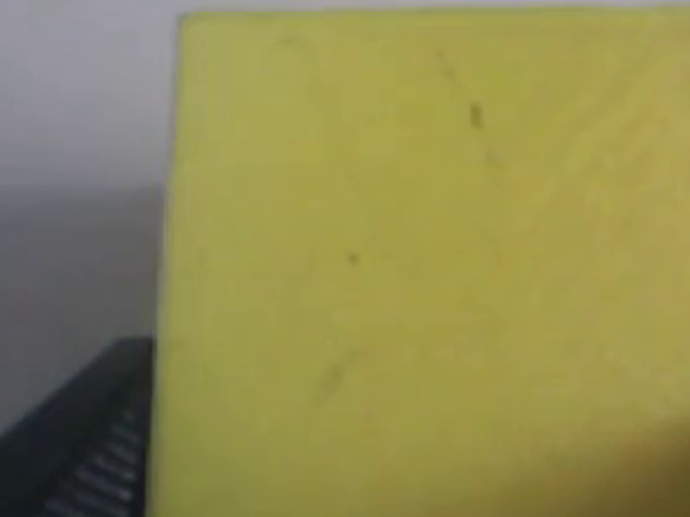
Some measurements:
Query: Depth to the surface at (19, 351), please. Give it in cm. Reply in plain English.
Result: Depth: 17.5 centimetres.
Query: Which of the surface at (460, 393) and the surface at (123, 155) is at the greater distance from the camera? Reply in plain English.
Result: I think the surface at (123, 155).
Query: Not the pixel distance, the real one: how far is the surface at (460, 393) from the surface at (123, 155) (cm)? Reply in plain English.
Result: roughly 9.6 centimetres
